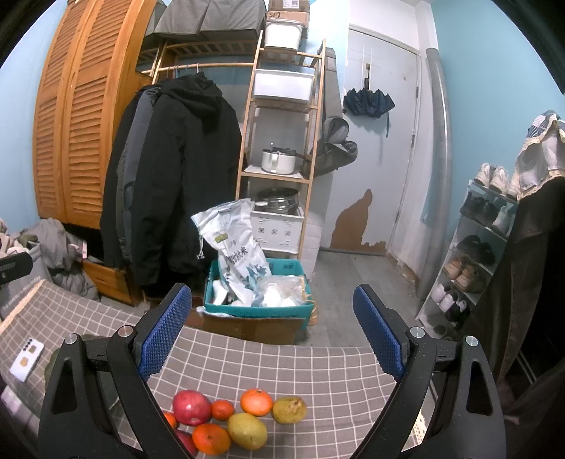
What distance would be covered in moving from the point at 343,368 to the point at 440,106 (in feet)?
5.599

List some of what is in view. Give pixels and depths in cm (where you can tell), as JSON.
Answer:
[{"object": "white phone", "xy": [25, 359]}, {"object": "red apple", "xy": [191, 406], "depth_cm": 25.5}, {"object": "shoe rack", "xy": [473, 247]}]

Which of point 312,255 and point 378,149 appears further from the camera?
point 378,149

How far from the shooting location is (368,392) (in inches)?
13.90

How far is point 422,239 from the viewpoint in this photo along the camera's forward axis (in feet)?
4.786

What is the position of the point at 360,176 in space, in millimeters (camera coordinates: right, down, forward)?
(694, -417, 1610)

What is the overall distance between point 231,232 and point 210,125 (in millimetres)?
448

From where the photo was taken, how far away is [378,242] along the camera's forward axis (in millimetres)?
1824

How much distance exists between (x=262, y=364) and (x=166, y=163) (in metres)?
0.640

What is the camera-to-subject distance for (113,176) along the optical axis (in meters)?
0.617

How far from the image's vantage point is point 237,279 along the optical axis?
0.713 m

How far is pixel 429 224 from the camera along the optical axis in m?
1.395

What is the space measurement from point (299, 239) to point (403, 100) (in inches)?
61.08

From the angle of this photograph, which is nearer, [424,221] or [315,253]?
[315,253]

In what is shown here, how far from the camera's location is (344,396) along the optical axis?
1.164 ft

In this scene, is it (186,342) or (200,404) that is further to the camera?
(186,342)

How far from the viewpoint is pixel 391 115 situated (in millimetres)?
1407

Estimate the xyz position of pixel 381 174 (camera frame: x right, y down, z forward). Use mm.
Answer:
(890, -443, 1594)
